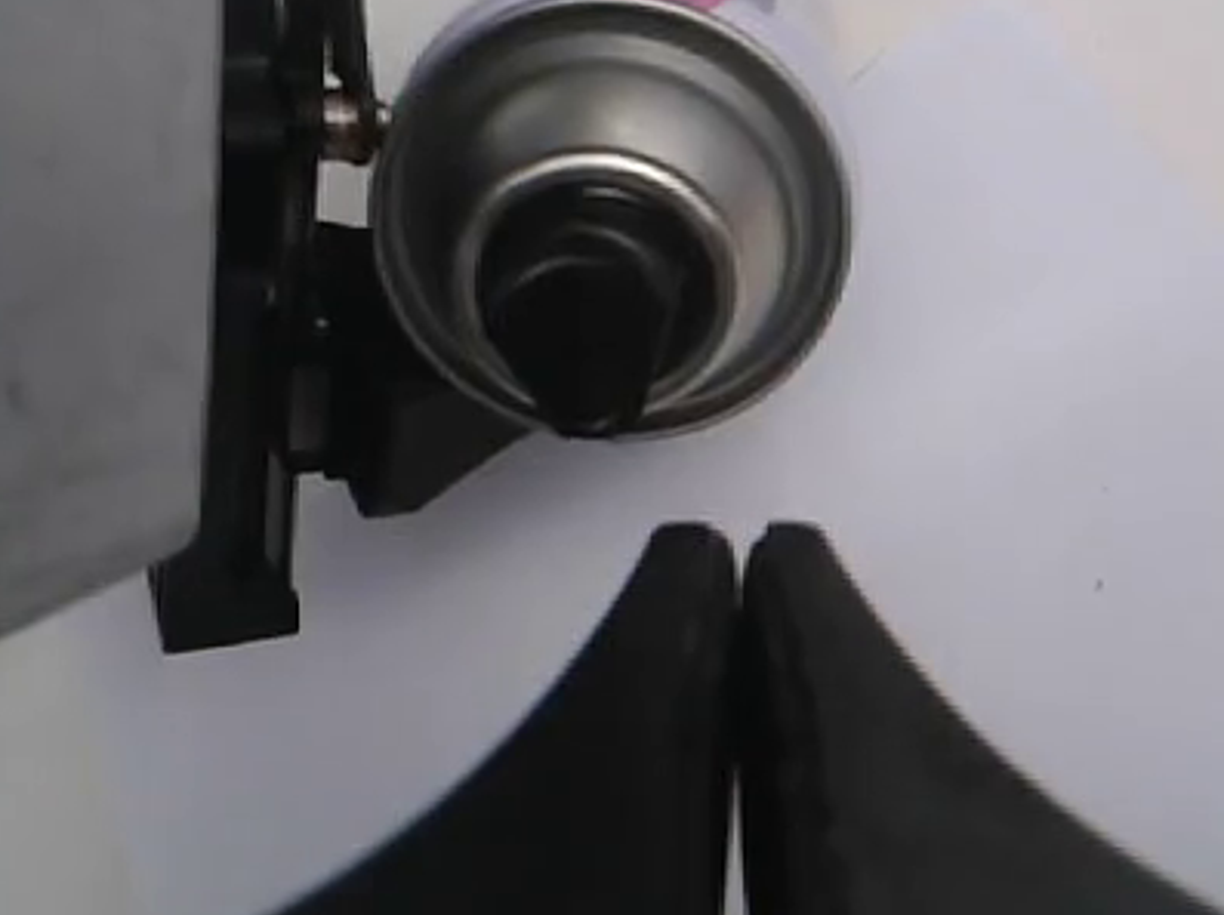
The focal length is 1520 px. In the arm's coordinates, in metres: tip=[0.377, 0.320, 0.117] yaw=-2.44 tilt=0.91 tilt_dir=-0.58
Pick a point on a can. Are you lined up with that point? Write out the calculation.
Can: at (612, 183)
Spot straight below the gripper: (1003, 911)
Gap right in the picture ≈ -0.016 m
Gap up in the picture ≈ 0.058 m
Picture right, in the arm's axes = (cos(yaw), sin(yaw)) = (cos(-2.44), sin(-2.44)) = (-0.764, -0.645)
Picture up, in the arm's axes = (-sin(yaw), cos(yaw)) = (0.645, -0.764)
Move = gap right × picture right + gap up × picture up = -0.016 × (-0.764, -0.645) + 0.058 × (0.645, -0.764) = (0.050, -0.034) m
Target = tip + move = (0.377, 0.320) + (0.050, -0.034) = (0.427, 0.286) m
Distance to move = √(0.050² + (-0.034)²) = 0.060 m
Lined up (within 0.02 m)? 0.060 ≥ 0.02, so no
